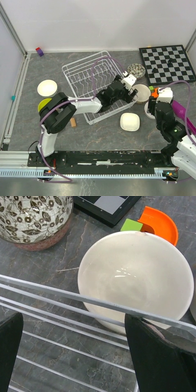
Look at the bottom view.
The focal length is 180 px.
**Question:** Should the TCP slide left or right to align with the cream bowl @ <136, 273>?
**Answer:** right

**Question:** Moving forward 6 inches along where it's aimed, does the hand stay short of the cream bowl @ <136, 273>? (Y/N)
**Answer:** N

